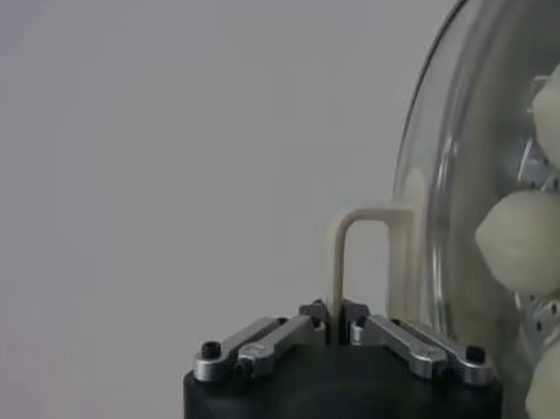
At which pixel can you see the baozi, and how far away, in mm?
(525, 241), 246 mm

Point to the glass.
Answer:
(460, 166)

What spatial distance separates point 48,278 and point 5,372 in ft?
0.443

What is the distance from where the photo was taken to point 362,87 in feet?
1.523

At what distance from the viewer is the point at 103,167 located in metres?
0.511

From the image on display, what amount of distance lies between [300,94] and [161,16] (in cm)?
19.1

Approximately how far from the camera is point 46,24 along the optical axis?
50.8 cm

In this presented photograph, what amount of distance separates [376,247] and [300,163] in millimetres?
140

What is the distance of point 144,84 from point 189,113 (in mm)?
65

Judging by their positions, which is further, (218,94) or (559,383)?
(218,94)

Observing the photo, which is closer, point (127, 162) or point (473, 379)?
point (473, 379)

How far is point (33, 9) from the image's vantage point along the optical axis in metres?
0.509

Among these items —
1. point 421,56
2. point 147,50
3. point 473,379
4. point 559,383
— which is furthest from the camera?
point 147,50

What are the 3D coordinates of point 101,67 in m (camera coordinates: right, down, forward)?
(-0.214, -0.171, 0.503)

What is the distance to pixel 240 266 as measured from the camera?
1.668 ft

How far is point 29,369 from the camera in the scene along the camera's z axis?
539 mm

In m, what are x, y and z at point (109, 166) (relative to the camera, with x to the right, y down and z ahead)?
(-0.207, -0.053, 0.510)

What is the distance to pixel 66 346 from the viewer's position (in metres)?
0.534

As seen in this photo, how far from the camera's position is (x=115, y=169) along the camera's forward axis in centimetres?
50.9
